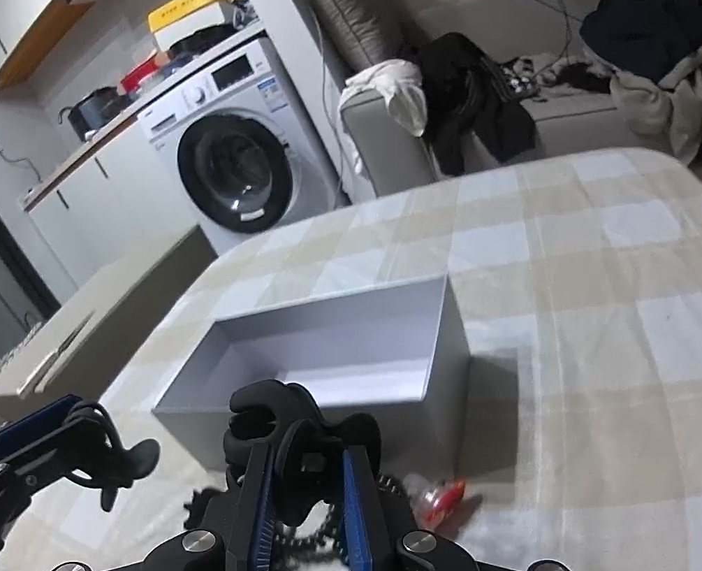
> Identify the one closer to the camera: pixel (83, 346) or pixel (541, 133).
pixel (83, 346)
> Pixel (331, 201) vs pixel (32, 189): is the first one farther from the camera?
Nope.
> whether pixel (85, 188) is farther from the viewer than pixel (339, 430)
Yep.
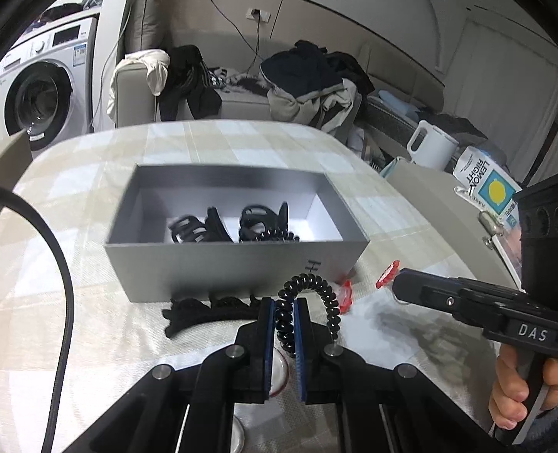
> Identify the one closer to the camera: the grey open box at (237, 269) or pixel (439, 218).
grey open box at (237, 269)
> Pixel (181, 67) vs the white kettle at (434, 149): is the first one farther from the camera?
Yep.
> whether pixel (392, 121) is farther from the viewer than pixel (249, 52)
Yep.
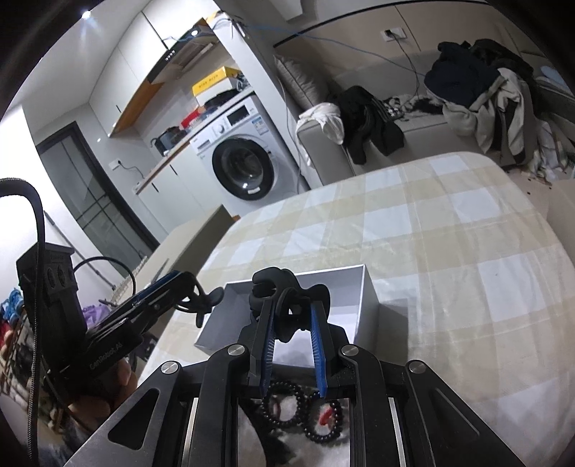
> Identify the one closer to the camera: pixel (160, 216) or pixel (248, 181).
pixel (248, 181)
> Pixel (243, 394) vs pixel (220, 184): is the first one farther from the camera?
Nope.
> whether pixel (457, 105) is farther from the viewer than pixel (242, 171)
Nope.
